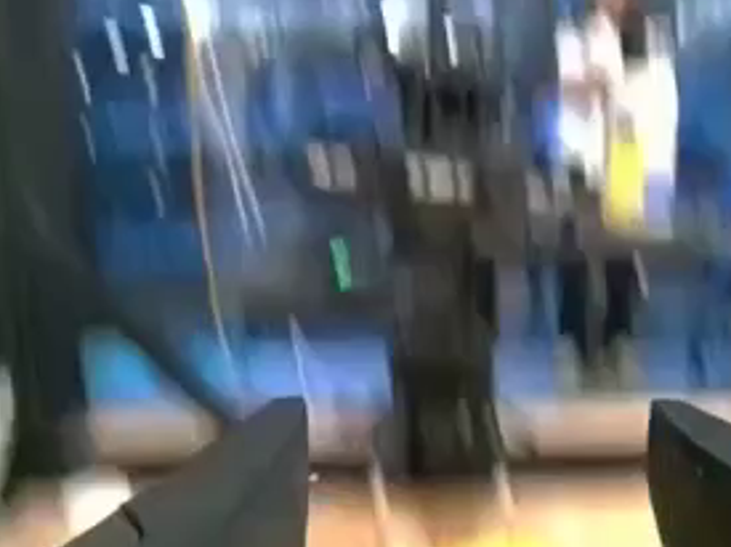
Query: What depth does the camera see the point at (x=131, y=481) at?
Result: It's roughly 75.7 cm from the lens.
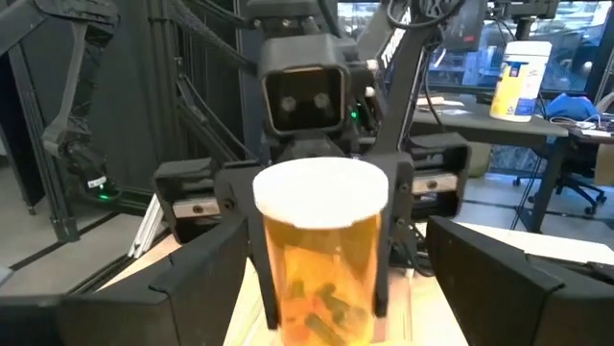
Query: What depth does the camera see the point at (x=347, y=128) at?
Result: It's roughly 18.9 cm from the lens.
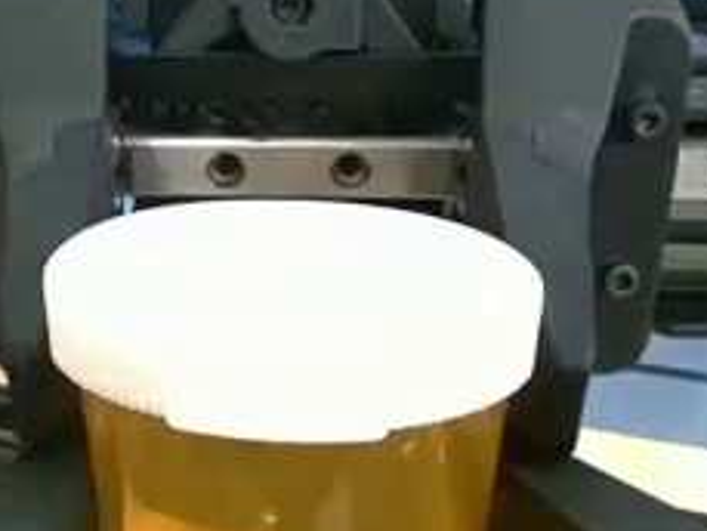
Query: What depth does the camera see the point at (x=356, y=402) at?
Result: It's roughly 8.0 cm from the lens.
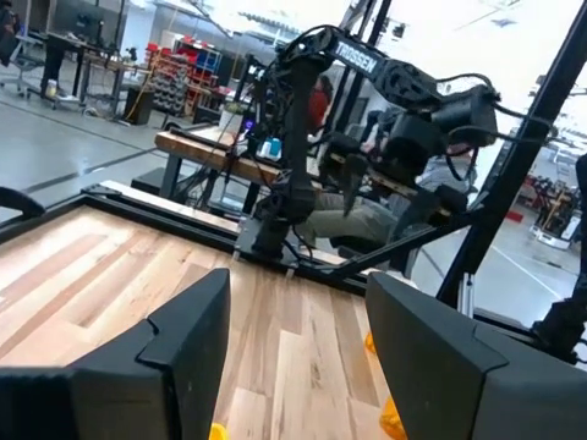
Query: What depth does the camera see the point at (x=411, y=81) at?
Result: It's roughly 54.3 cm from the lens.
